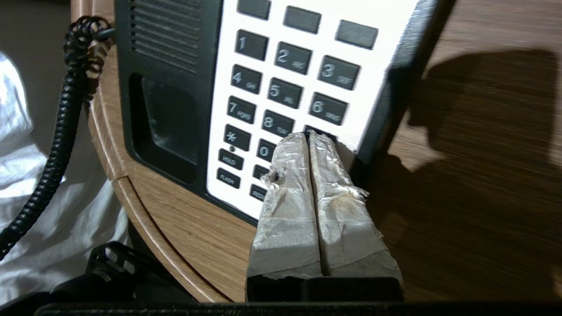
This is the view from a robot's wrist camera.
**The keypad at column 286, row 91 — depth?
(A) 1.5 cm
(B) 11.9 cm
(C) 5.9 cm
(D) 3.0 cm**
(B) 11.9 cm

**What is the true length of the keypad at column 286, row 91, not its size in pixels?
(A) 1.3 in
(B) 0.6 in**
(B) 0.6 in

